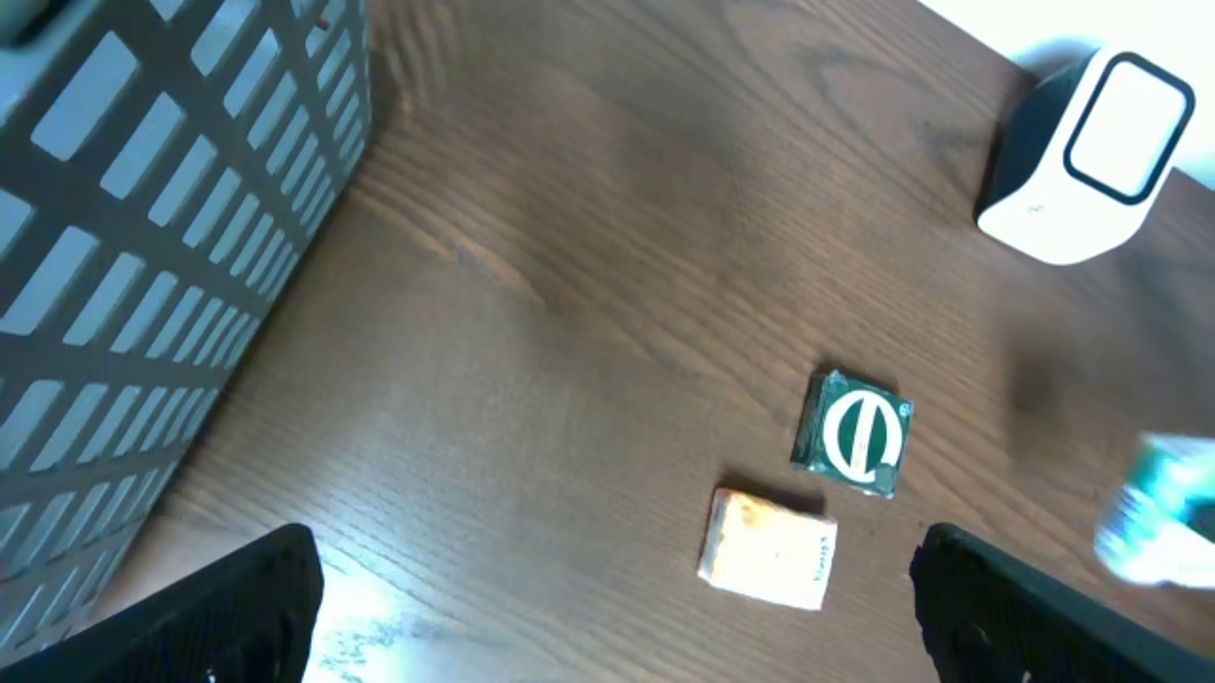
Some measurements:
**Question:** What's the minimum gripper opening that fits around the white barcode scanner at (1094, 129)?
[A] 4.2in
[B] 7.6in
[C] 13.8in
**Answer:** A

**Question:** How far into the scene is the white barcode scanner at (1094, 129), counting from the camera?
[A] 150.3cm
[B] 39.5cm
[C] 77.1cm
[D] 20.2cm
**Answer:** B

